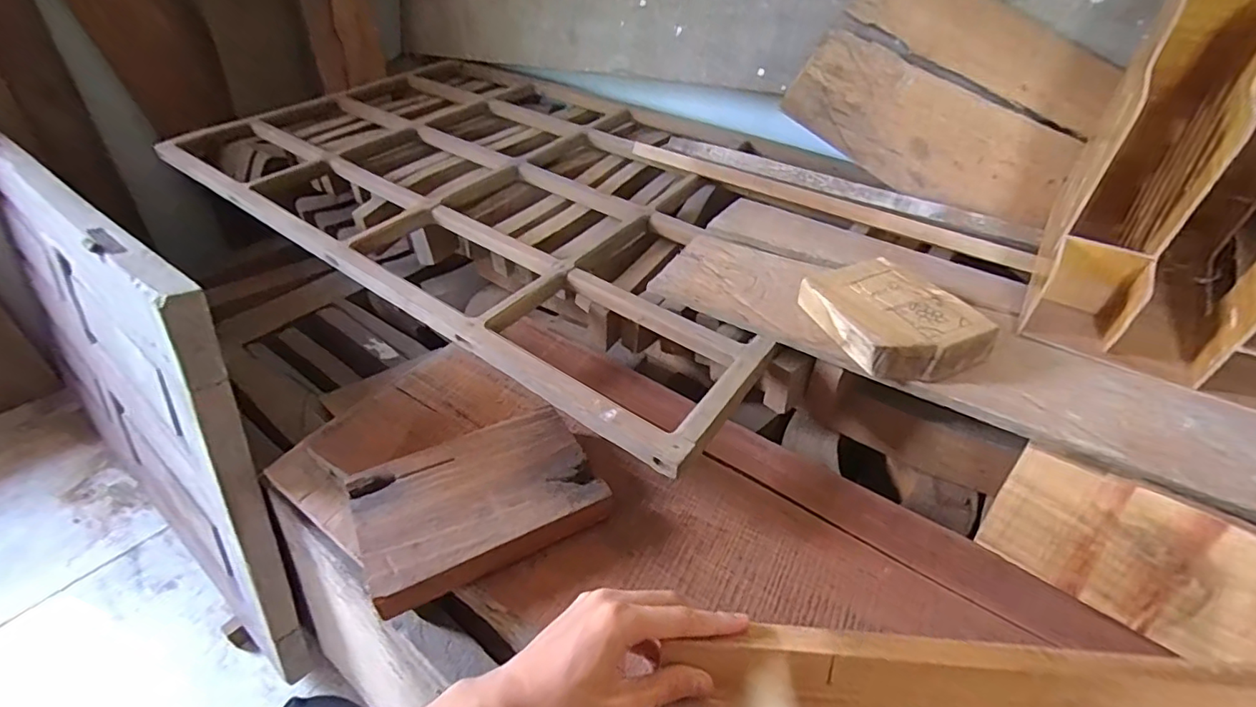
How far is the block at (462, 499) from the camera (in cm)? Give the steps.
Edges: (357, 559), (587, 456)
Physical span ≈ 25.1 cm
Span in pixels = √((587 − 357)² + (559 − 456)²) = 252 px
Focal length ≈ 540 px
Distance from the camera = focal length × physical span / span in pixels = 540 × 25.1 / 252 = 53.8 cm
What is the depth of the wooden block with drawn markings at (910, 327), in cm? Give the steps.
Edges: (804, 278), (973, 366)
Physical span ≈ 21.1 cm
Span in pixels = √((973 − 804)² + (366 − 278)²) = 191 px
Distance from the camera = focal length × physical span / span in pixels = 540 × 21.1 / 191 = 59.7 cm
